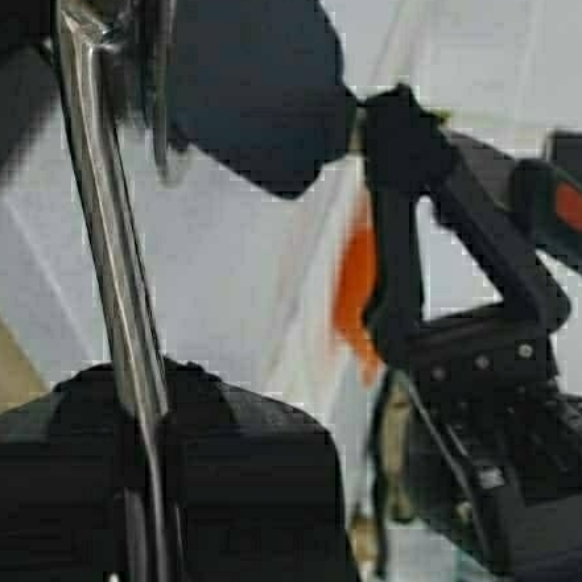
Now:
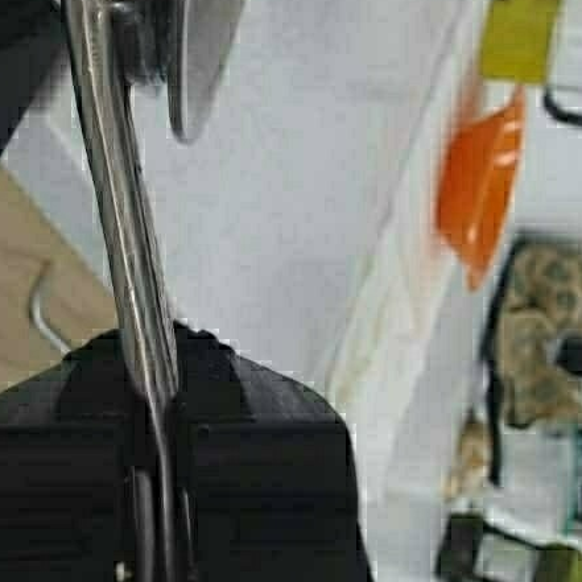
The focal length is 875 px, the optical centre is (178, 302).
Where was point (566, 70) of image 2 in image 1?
hidden
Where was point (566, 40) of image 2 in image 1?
hidden
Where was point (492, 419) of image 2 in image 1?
[377, 514]
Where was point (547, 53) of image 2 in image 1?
hidden
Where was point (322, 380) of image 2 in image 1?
hidden
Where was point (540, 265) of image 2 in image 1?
hidden
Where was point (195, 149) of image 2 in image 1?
hidden
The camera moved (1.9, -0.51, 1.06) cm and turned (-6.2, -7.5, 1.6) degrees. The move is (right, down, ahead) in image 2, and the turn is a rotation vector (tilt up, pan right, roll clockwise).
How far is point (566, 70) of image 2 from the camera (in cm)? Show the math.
Same point in image 1: hidden, so can't triangulate
Depth by eye ~ 71.6 cm
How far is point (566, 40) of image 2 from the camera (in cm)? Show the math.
Same point in image 1: hidden, so can't triangulate
Depth by eye ~ 70.4 cm
